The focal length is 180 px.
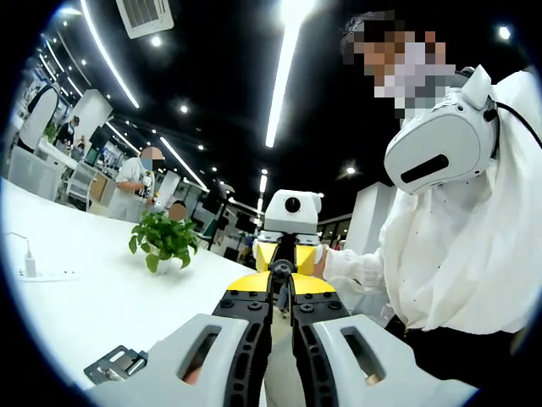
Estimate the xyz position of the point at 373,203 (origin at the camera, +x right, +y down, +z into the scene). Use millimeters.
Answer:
(1555, 90, 2616)

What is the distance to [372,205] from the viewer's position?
261.6 cm

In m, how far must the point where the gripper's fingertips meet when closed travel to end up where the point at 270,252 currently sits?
0.046

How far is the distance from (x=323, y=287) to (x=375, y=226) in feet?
9.150

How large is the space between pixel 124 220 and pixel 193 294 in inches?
44.20

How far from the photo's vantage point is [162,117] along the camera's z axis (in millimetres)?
3646

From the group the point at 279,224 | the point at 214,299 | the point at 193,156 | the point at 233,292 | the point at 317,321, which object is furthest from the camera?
the point at 193,156

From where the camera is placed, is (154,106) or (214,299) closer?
(214,299)

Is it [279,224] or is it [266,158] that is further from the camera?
[266,158]

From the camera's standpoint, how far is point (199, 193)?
5.504 meters

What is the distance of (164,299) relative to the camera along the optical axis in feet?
1.534

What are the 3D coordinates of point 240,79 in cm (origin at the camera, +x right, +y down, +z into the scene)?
(-54.5, -177.9, 221.1)

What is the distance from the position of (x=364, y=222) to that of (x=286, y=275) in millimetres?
2900

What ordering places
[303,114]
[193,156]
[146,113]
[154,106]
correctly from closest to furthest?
[303,114] < [154,106] < [146,113] < [193,156]

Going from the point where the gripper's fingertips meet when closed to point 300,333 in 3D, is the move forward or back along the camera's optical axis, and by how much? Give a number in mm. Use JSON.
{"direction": "back", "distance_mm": 61}

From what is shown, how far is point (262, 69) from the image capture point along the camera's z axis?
1979 mm

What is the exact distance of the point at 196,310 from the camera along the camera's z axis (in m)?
0.512

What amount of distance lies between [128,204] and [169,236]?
1006mm

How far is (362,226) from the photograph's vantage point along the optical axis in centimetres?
265.6

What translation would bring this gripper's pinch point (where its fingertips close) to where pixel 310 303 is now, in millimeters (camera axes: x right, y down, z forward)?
(13, -7, -40)

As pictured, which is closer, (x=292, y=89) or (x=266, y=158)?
(x=292, y=89)

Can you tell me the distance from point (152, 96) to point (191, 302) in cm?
445.7

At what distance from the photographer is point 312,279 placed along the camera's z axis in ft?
0.334

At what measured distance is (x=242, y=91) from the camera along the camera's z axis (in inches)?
96.14

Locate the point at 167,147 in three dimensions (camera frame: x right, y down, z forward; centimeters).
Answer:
(-347.3, -161.4, 471.1)

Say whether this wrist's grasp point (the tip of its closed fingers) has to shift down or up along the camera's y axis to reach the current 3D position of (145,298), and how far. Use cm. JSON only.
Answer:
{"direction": "down", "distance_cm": 27.1}

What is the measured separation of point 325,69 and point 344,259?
218.9 cm
